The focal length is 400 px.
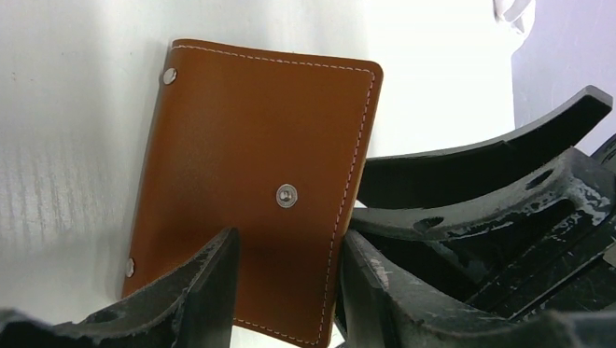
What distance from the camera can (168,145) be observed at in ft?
0.47

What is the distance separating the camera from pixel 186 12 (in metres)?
0.17

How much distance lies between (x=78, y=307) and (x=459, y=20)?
432 mm

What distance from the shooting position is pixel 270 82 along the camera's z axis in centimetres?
13.9

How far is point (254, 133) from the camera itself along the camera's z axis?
5.49 inches

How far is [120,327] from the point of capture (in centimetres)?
6.3

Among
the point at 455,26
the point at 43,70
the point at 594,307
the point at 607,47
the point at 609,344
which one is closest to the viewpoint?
the point at 609,344

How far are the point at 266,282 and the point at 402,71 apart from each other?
0.771ft

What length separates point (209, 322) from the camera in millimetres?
91

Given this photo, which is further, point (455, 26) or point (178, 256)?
point (455, 26)

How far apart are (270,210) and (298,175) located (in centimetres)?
1.5

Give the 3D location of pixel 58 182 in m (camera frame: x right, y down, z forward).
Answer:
(-0.080, 0.003, 0.126)

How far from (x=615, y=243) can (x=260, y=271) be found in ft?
0.33

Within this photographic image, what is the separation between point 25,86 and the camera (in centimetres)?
12.1

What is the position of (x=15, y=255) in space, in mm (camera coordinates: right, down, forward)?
(-88, 24, 116)

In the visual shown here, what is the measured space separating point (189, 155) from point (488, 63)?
468 mm

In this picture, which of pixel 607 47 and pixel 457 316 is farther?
pixel 607 47

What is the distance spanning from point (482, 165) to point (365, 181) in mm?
58

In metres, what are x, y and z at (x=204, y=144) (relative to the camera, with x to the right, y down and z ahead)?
(-0.037, -0.011, 0.142)

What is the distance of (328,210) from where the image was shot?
134 millimetres

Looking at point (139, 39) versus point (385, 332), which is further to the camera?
point (139, 39)

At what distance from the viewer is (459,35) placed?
0.43m

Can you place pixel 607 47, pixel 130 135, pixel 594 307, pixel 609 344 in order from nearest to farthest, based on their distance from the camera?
pixel 609 344 < pixel 594 307 < pixel 130 135 < pixel 607 47
